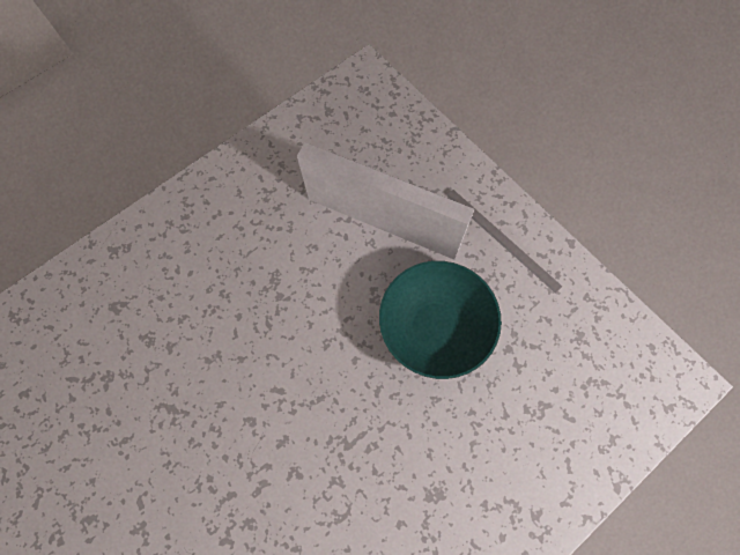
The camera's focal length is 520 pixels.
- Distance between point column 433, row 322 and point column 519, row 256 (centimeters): 14.2
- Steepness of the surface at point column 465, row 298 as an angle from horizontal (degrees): 43
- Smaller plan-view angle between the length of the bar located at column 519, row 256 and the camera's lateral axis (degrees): 47
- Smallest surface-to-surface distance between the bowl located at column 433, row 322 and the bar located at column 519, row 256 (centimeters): 7.8
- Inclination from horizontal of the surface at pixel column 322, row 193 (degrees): 90
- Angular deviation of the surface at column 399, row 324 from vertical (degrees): 50
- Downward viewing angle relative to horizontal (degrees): 71
